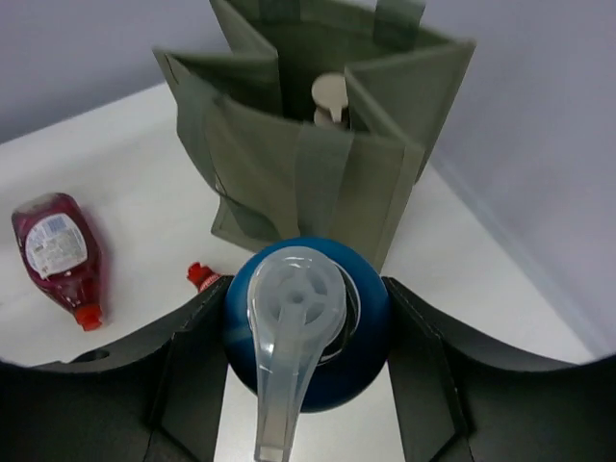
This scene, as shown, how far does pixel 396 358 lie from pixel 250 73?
0.982 feet

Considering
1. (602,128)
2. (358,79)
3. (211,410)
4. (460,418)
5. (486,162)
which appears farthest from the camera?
(486,162)

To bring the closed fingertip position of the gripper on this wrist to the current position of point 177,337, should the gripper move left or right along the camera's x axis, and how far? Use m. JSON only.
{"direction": "left", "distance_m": 0.029}

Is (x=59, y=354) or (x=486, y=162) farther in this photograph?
(x=486, y=162)

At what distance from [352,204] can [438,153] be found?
1.141ft

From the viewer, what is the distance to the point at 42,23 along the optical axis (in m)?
0.550

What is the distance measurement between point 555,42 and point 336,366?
434mm

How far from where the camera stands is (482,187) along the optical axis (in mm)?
570

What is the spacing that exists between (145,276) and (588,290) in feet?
1.948

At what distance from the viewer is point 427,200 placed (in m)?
0.587

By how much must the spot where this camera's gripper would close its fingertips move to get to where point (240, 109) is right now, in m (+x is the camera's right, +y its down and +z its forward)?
(-0.053, -0.115, 0.136)

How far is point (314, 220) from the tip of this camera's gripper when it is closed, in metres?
0.187

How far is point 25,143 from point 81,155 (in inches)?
4.04

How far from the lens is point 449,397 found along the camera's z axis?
73 mm

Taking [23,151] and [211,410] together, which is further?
[23,151]

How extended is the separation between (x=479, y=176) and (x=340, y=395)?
21.07 inches

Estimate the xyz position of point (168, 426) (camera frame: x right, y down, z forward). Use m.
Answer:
(-0.029, 0.039, 0.076)

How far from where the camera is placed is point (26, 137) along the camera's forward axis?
629 mm

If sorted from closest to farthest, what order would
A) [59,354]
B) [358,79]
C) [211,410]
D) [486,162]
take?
[211,410]
[358,79]
[59,354]
[486,162]

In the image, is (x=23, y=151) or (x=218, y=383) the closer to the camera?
(x=218, y=383)

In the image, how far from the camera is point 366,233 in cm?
38.6

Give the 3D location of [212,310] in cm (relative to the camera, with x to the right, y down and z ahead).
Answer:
(-2.9, 2.2, 10.9)

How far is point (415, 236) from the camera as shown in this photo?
56.0 centimetres

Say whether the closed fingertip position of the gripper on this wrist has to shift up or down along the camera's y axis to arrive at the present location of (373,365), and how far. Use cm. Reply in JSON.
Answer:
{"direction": "down", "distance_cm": 2.0}

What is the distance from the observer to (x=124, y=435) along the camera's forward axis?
0.203 ft

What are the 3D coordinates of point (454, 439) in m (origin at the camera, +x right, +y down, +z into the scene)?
(0.027, 0.039, 0.072)

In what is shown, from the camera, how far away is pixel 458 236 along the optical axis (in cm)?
56.1
